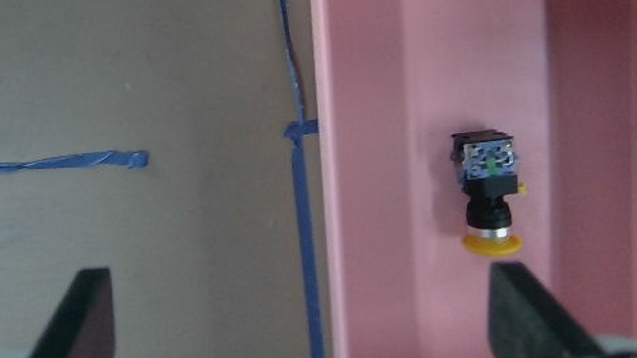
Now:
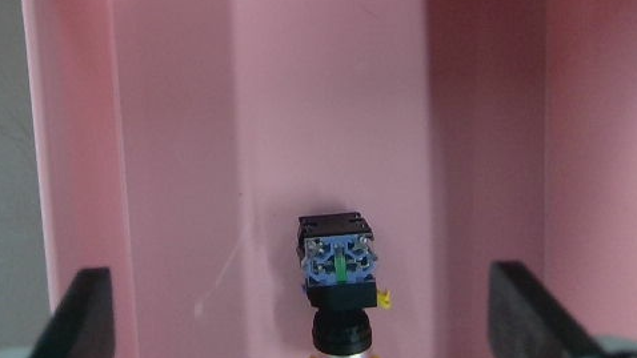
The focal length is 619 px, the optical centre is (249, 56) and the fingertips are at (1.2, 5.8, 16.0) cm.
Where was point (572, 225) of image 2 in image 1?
out of view
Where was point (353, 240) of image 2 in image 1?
[500, 144]
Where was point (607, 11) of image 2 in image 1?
out of view
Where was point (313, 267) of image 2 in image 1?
[471, 165]
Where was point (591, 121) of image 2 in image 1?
out of view
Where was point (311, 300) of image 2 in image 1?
[466, 191]
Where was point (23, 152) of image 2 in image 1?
[248, 92]
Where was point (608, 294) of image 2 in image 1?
out of view
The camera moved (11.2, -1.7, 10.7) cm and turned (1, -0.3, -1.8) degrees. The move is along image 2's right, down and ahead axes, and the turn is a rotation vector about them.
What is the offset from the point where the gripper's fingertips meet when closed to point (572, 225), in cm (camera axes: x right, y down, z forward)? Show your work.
Same point in image 1: out of view, so can't triangulate
Depth by eye ≈ 30.6 cm
Right of the camera = (x - centre x) · depth / focal length = (572 - 249) · 30.6 / 619 = 16.0 cm
Down from the camera = (y - centre y) · depth / focal length = (225 - 56) · 30.6 / 619 = 8.4 cm
Offset = (right, down, depth) - fingertips = (16.0, 8.4, 30.6) - (1.2, 5.8, 16.0) = (14.8, 2.6, 14.6) cm
Would the fingertips close on that exact spot? no
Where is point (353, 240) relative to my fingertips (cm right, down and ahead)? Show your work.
Same point in image 1: (500, 144)
Lens distortion: small
With the camera's turn undone = (500, 144) rotated by (-1, 0.3, 1.8) degrees = (501, 163)
Shift in x = 501 - 353 = 148 px
Pixels from centre = 501 - 249 = 252 px
Depth = (focal length · move right - pixels from centre · move ahead) / shift = (619 · 11.2 - 252 · 10.7) / 148 = (6932.8 - 2696.4) / 148 = 4236.4 / 148 = 28.6 cm
Right of the camera = (x - centre x) · depth / focal length = (353 - 249) · 28.6 / 619 = 4.8 cm
Down from the camera = (y - centre y) · depth / focal length = (240 - 56) · 28.6 / 619 = 8.5 cm
Offset = (right, down, depth) - fingertips = (4.8, 8.5, 28.6) - (1.2, 5.8, 16.0) = (3.6, 2.7, 12.6) cm
Would the fingertips close on that exact spot? no
